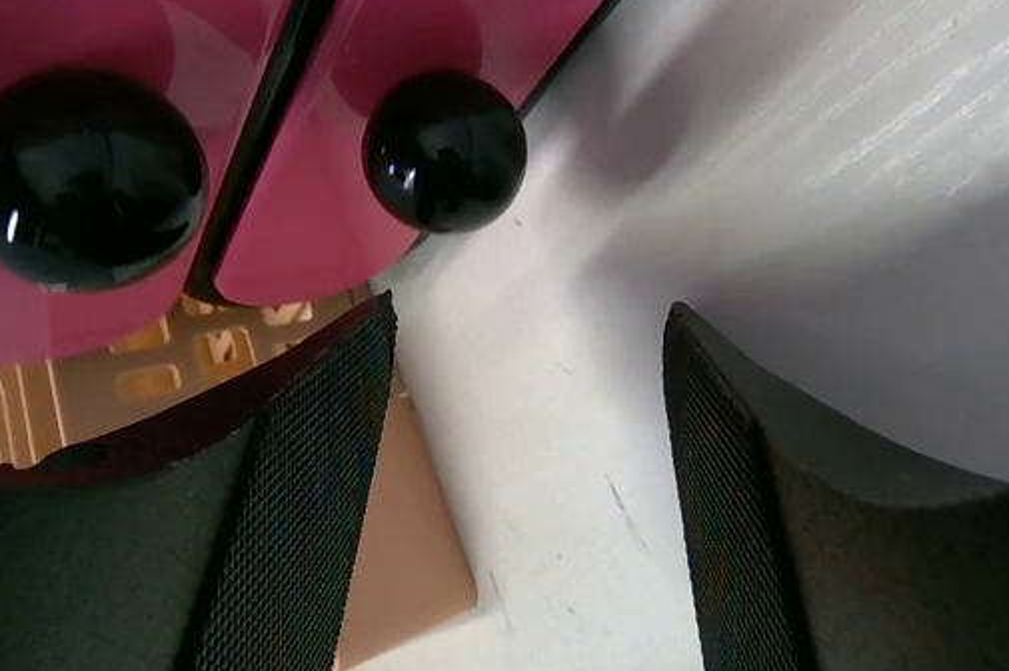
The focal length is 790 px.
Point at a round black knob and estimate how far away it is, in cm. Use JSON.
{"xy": [76, 170], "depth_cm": 9.9}
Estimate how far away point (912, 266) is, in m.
0.11
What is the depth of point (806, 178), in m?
0.13
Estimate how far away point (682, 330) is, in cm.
12.6
